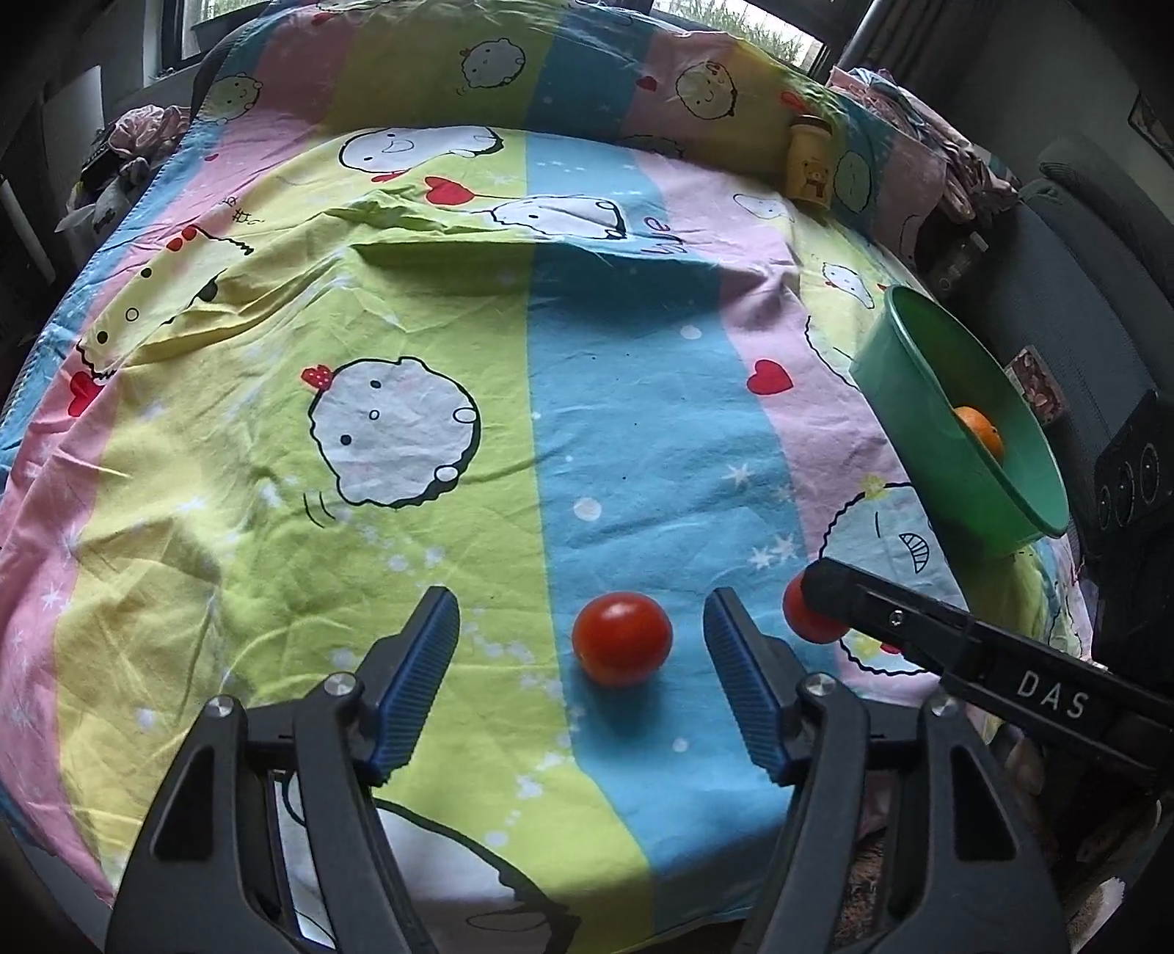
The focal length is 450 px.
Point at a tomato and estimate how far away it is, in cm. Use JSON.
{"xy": [622, 639], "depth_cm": 13.1}
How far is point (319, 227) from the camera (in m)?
0.21
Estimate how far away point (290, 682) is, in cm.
9.6
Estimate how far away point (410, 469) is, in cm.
16.8
